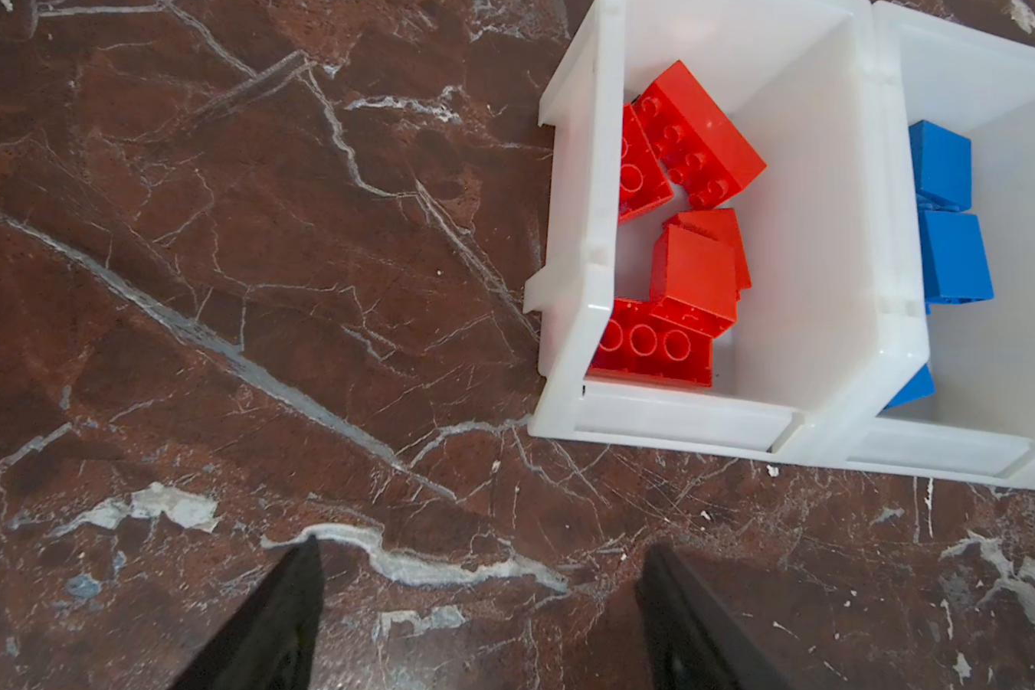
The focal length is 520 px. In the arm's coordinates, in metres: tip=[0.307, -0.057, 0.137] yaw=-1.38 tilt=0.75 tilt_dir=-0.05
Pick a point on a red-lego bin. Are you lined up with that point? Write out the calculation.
Red-lego bin: at (576, 270)
Where the gripper would land if it went straight down: (413, 491)
Gap right in the picture ≈ 0.045 m
Gap up in the picture ≈ 0.071 m
Picture right, in the arm's axes = (cos(yaw), sin(yaw)) = (cos(-1.38), sin(-1.38)) = (0.190, -0.982)
Picture up, in the arm's axes = (-sin(yaw), cos(yaw)) = (0.982, 0.190)
Move = gap right * picture right + gap up * picture up = 0.045 * (0.190, -0.982) + 0.071 * (0.982, 0.190) = (0.078, -0.031) m
Goal = tip + move = (0.307, -0.057) + (0.078, -0.031) = (0.385, -0.088) m
Distance to move = sqrt(0.078^2 + (-0.031)^2) = 0.084 m
Lined up (within 0.02 m)? 0.084 >= 0.02, so no
